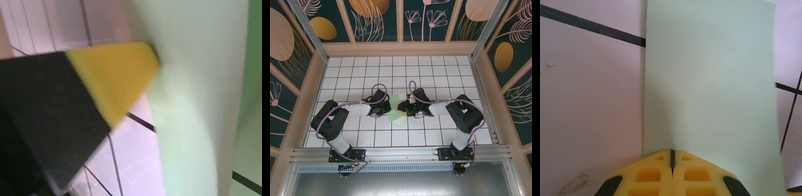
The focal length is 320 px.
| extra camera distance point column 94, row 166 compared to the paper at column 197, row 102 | 0.190 m |
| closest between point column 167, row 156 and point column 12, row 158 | point column 12, row 158 |
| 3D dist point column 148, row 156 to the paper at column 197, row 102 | 0.075 m |
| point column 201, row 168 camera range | 0.134 m |
